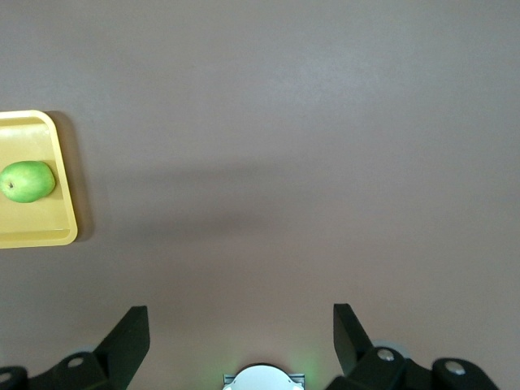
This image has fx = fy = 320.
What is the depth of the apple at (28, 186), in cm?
59.3
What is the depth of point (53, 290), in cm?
69.2
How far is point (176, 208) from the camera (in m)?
0.631
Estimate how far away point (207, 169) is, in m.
0.609
